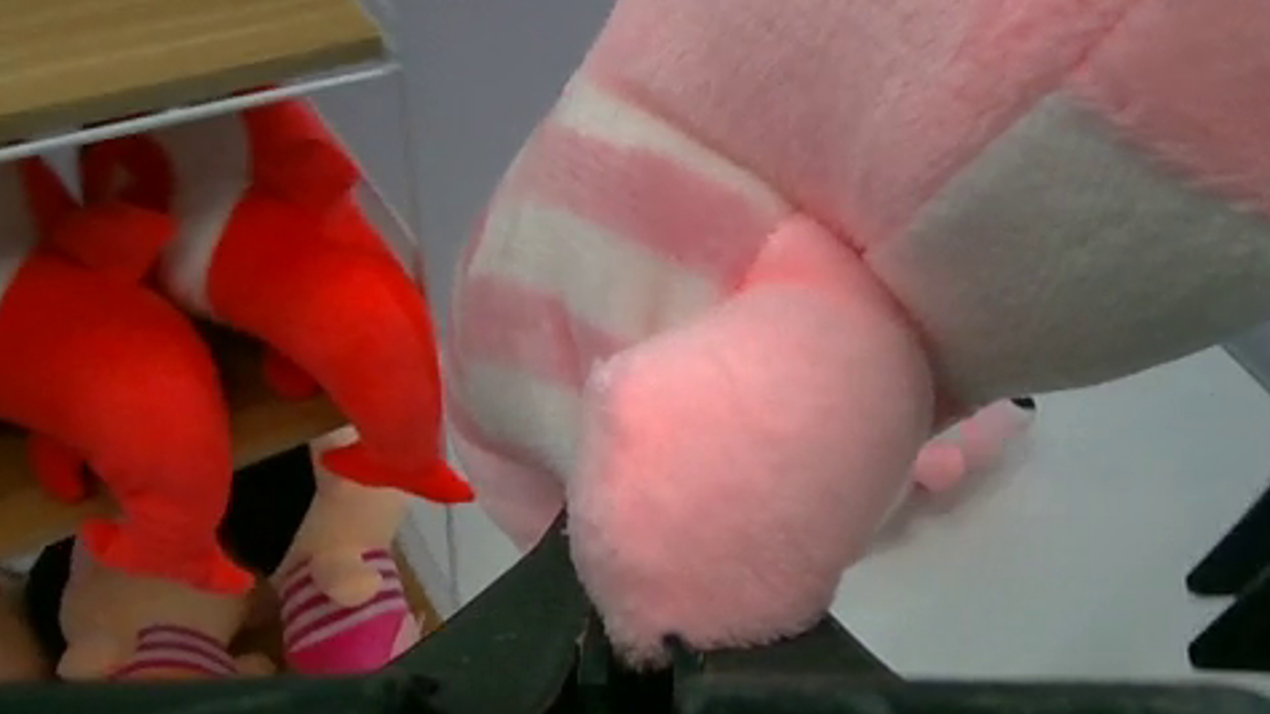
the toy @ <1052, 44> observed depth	3 inches
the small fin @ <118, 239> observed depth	15 inches
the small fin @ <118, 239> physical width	1 inch
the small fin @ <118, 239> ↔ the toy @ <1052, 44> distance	15 inches
